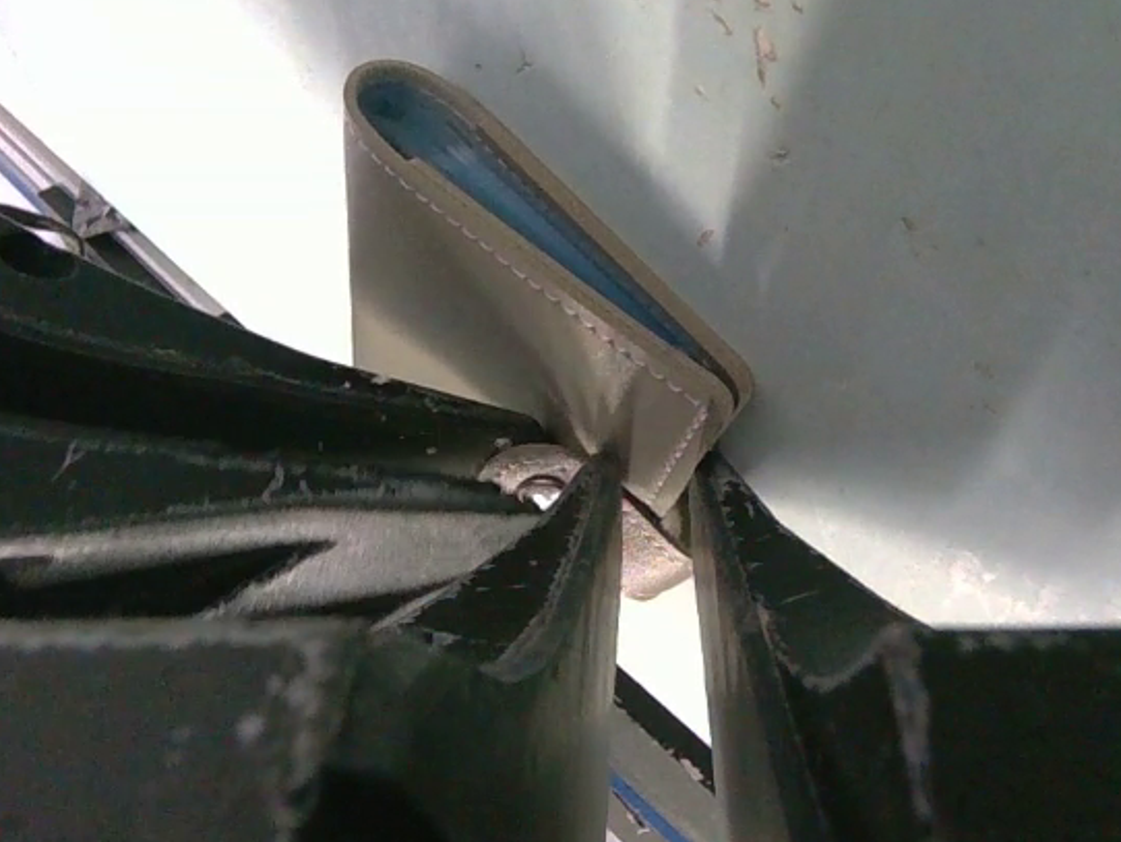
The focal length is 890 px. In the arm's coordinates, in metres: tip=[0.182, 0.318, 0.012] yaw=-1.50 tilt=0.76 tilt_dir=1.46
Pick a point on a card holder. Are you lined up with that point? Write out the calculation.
Card holder: pixel (511, 311)
Where the gripper would land if lowered straight down: (682, 450)
Offset right in the picture ≈ -0.021 m
Offset up in the picture ≈ 0.029 m
Picture right, in the arm's axes = (cos(yaw), sin(yaw)) = (cos(-1.50), sin(-1.50)) = (0.071, -0.997)
Picture up, in the arm's axes = (-sin(yaw), cos(yaw)) = (0.997, 0.071)
Move = offset right · picture right + offset up · picture up = -0.021 · (0.071, -0.997) + 0.029 · (0.997, 0.071) = (0.027, 0.023) m
Goal = tip + move = (0.182, 0.318) + (0.027, 0.023) = (0.209, 0.341) m
Length of the move = √(0.027² + 0.023²) = 0.035 m
Lined up (within 0.02 m)? 0.035 ≥ 0.02, so no
